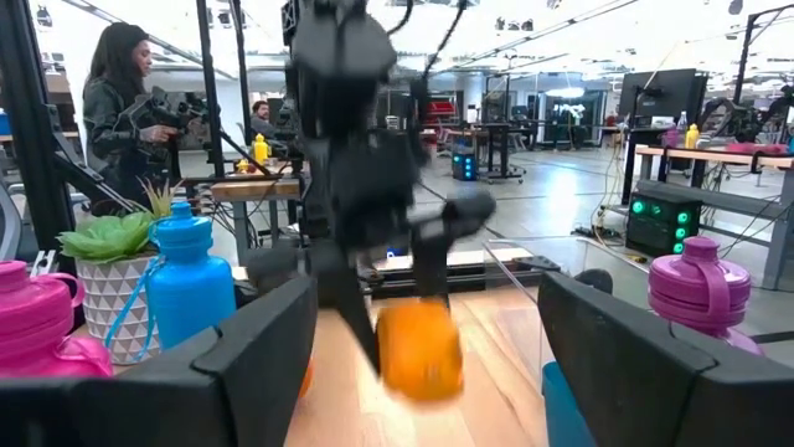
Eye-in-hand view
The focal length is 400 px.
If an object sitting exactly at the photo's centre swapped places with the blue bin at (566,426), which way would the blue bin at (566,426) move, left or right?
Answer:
Left
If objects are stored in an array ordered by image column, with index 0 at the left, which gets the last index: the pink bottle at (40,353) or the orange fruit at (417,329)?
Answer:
The orange fruit
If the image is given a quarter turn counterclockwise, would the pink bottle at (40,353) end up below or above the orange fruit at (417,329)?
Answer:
Below
